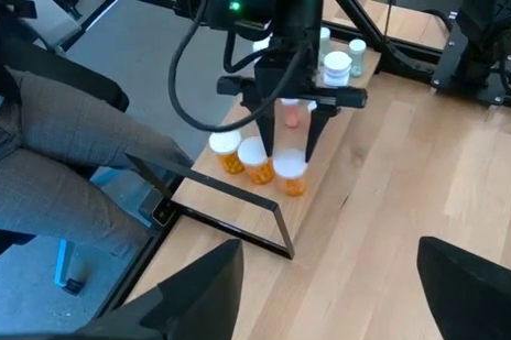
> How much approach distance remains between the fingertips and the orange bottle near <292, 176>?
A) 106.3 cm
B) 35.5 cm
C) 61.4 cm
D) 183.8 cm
B
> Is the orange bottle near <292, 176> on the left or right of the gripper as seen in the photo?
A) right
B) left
B
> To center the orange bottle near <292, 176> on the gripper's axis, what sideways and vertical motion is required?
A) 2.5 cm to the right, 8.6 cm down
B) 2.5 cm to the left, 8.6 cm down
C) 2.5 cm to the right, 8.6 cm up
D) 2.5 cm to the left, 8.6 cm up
B
